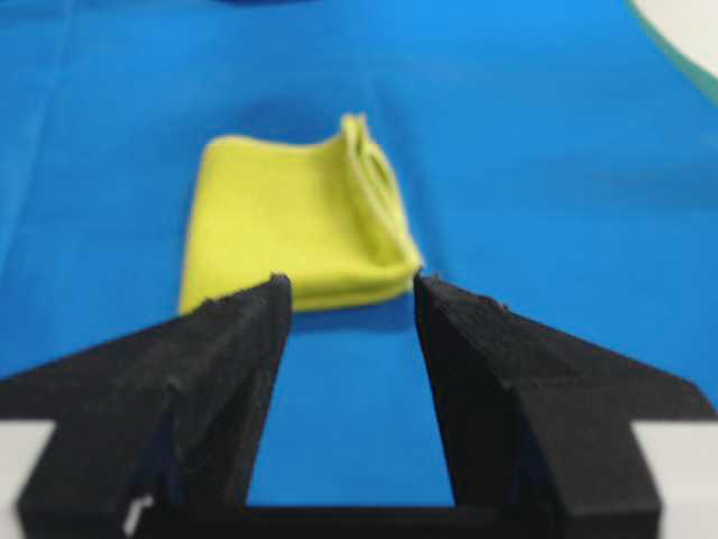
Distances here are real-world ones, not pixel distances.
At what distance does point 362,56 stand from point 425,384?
298 mm

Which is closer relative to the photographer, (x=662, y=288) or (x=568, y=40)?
(x=662, y=288)

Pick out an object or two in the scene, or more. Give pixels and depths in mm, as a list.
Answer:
- towel (294, 222): 439 mm

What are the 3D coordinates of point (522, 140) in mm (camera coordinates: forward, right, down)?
(493, 122, -84)

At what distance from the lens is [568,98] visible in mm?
516

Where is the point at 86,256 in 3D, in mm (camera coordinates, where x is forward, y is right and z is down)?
(457, -167, -4)

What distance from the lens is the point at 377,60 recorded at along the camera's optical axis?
0.56 meters

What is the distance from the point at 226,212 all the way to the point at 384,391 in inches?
6.05

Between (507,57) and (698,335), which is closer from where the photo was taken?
(698,335)

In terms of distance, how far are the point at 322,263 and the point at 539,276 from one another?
127 mm

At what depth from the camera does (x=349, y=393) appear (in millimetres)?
381

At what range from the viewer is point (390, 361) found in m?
0.39

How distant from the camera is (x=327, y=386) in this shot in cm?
38.5

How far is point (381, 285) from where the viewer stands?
40.8 cm

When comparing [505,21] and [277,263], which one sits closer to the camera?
[277,263]

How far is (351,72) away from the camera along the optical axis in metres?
0.56

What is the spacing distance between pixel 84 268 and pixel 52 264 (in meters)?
0.02

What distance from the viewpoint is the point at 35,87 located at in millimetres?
579
